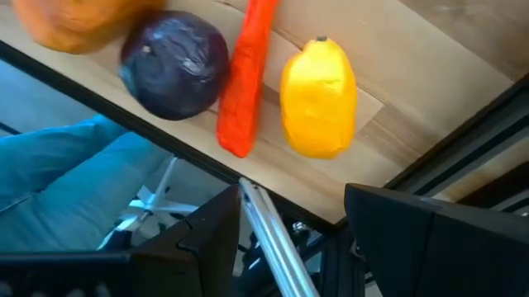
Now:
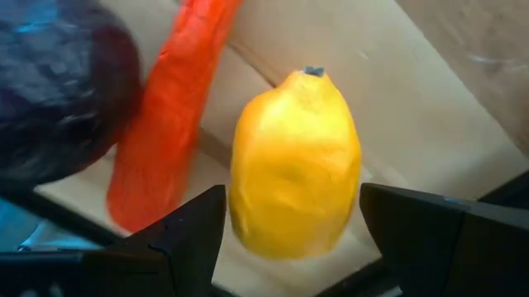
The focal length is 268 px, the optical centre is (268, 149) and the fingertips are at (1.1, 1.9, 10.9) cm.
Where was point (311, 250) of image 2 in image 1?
[331, 145]
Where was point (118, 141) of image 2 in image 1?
[220, 96]
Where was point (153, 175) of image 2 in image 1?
[240, 113]
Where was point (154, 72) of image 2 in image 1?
[234, 53]
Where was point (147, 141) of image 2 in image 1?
[235, 93]
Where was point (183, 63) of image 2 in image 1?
[249, 45]
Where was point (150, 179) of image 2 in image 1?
[238, 116]
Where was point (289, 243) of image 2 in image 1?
[317, 141]
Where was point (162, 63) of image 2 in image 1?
[238, 47]
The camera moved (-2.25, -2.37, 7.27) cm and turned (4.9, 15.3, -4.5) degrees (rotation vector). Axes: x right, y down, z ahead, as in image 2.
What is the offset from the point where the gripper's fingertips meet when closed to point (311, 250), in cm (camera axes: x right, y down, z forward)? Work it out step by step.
Same point in image 1: (331, 145)
Lens distortion: small
Without the rotation = (331, 145) rotated by (-4.9, -15.3, 4.5) degrees = (258, 170)
Parallax in y = 170 - 250 = -80 px
Pixels from centre = 170 - 149 = 21 px
Depth = (focal length * move down - pixels from centre * move ahead) / parallax = (268 * (-2.37) - 21 * 7.27) / (-80) = (-635.16 - 152.67) / (-80) = -787.83 / (-80) = 9.8 cm
Right of the camera = (x - centre x) * depth / focal length = (311 - 268) * 9.8 / 268 = 1.6 cm
Down from the camera = (y - centre y) * depth / focal length = (250 - 149) * 9.8 / 268 = 3.7 cm
Offset = (right, down, depth) - fingertips = (1.6, 3.7, 9.8) - (1.1, 1.9, 10.9) = (0.5, 1.8, -1.1) cm
Between the fingers? maybe
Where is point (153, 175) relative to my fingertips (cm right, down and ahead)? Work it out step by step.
Same point in image 1: (240, 113)
Lens distortion: small
Without the rotation = (240, 113) rotated by (-4.9, -15.3, 4.5) degrees = (167, 130)
Parallax in y = 130 - 175 = -45 px
Pixels from centre = 130 - 149 = -19 px
Depth = (focal length * move down - pixels from centre * move ahead) / parallax = (268 * (-2.37) - (-19) * 7.27) / (-45) = (-635.16 - (-138.13)) / (-45) = -497.03 / (-45) = 11.0 cm
Right of the camera = (x - centre x) * depth / focal length = (153 - 268) * 11.0 / 268 = -4.7 cm
Down from the camera = (y - centre y) * depth / focal length = (175 - 149) * 11.0 / 268 = 1.1 cm
Offset = (right, down, depth) - fingertips = (-4.7, 1.1, 11.0) - (1.1, 1.9, 10.9) = (-5.8, -0.8, 0.1) cm
Between the fingers? no
